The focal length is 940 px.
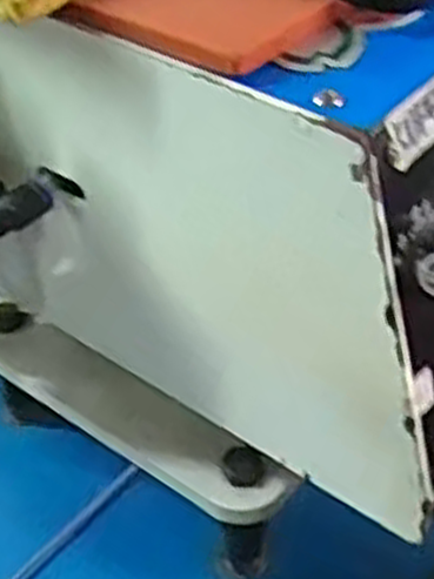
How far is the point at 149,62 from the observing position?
0.30 m

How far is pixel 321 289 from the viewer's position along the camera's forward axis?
0.31m

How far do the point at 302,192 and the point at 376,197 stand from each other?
2.6 centimetres

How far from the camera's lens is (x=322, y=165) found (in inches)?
10.88

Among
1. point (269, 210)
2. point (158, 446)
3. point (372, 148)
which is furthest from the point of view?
point (158, 446)

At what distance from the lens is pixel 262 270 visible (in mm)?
322

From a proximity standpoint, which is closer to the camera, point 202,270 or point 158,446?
point 202,270

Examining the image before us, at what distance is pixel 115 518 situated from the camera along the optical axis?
1.580ft

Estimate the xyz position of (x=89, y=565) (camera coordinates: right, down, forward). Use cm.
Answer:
(-6.0, 13.1, 46.6)

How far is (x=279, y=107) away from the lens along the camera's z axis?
0.28 m

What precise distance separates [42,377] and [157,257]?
0.397 feet

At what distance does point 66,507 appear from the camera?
1.602ft

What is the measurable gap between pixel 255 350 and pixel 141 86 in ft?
0.35

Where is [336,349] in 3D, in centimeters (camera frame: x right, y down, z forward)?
(4.0, 2.0, 31.8)

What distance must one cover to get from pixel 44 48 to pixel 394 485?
199 millimetres

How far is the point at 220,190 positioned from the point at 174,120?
2.8cm

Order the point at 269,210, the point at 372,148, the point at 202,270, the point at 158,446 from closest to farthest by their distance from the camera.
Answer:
1. the point at 372,148
2. the point at 269,210
3. the point at 202,270
4. the point at 158,446

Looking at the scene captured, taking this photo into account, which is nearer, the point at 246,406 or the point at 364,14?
the point at 364,14

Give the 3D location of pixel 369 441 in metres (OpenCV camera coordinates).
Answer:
(0.054, 0.053, 0.333)

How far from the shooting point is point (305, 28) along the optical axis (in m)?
0.30

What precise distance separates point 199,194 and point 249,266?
30 mm

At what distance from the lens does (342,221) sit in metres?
0.28
